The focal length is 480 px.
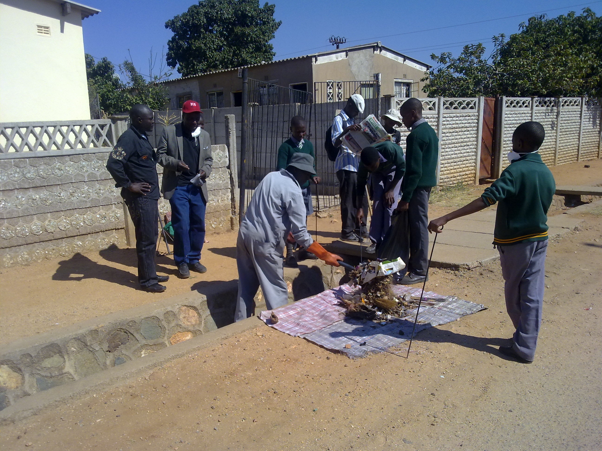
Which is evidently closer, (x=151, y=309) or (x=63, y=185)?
(x=151, y=309)

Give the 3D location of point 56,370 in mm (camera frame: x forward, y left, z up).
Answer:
(3699, 1893, -1125)

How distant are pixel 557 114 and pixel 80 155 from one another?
50.7 feet

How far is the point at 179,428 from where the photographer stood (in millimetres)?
2721

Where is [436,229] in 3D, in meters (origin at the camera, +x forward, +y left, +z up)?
(3.38, -0.96, -0.03)

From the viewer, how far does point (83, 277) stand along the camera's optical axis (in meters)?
5.49

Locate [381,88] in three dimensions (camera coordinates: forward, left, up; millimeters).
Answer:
(19625, -3329, 5632)

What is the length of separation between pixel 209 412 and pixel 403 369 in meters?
1.35

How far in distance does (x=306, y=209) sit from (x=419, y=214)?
152cm

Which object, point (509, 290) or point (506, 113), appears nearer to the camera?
point (509, 290)

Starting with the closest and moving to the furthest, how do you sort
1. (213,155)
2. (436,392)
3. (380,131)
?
(436,392), (380,131), (213,155)

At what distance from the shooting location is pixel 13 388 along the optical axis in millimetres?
3488

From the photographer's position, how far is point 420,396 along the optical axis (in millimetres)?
3033

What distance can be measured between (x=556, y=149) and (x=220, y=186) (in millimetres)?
13640

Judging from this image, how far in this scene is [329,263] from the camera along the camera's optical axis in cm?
414

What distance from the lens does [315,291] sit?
544 centimetres

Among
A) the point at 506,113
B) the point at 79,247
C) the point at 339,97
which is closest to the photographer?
the point at 79,247

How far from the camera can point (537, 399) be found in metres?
3.00

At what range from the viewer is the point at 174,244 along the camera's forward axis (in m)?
5.39

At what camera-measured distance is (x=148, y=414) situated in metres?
2.84

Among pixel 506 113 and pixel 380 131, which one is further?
pixel 506 113

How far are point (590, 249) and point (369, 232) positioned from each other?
3.26 metres

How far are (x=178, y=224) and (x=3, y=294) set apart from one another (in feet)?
6.27
